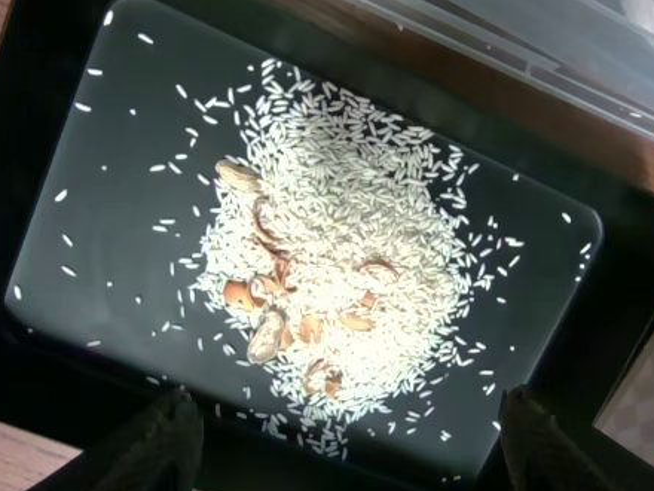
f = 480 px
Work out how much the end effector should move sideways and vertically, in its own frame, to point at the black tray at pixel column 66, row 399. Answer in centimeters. 12.3 cm left and 8.2 cm down
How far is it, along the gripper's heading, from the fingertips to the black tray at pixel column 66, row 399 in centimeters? 8.8 cm
